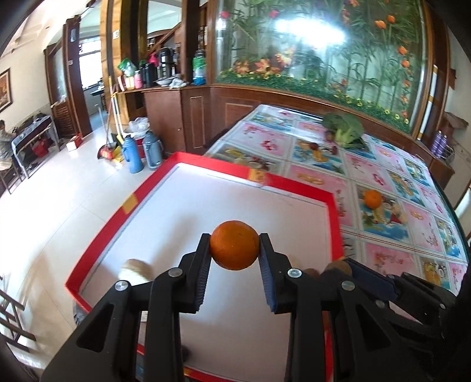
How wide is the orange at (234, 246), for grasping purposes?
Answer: 1.2 inches
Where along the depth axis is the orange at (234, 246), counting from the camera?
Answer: 4.0 inches
